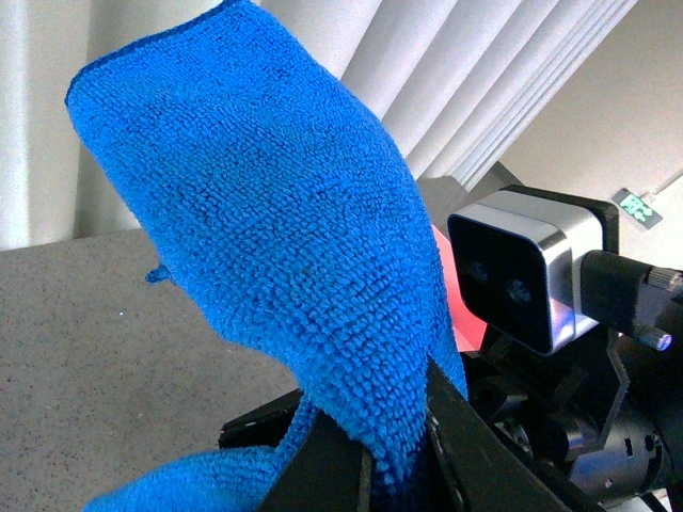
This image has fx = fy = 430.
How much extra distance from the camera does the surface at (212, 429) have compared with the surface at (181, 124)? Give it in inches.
12.4
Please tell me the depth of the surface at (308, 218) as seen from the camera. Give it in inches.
3.8
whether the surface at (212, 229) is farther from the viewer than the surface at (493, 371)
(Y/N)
N
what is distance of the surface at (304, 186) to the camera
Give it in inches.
4.2
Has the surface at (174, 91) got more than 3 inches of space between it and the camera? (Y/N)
Y
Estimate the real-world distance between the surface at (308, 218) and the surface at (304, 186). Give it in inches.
0.5
